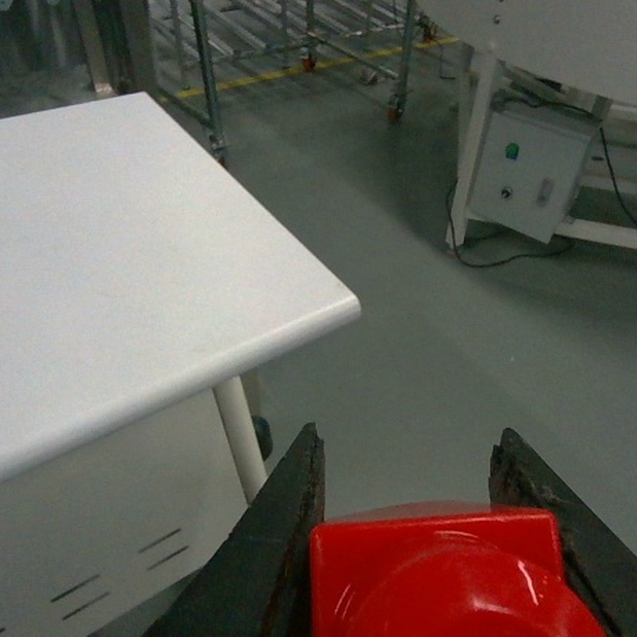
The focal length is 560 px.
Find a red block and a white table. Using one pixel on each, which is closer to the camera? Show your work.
Red block: pixel (452, 575), depth ≈ 6.1 cm
White table: pixel (71, 263), depth ≈ 46.5 cm
Compare the depths: 6.1 < 46.5
Answer: red block
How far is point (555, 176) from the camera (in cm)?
145.4
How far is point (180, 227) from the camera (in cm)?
50.8
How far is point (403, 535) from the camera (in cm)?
6.8
